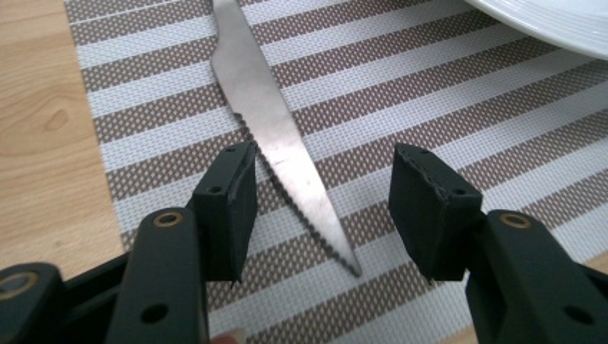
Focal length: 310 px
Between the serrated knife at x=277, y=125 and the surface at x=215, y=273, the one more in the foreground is the surface at x=215, y=273.
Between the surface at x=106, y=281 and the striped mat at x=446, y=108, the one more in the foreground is the surface at x=106, y=281.
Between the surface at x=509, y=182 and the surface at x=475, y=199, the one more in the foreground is the surface at x=475, y=199.
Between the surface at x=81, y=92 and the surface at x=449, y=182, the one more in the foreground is the surface at x=449, y=182.
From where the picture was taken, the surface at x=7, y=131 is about 11 cm away.
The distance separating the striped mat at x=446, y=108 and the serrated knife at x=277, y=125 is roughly 7 cm.
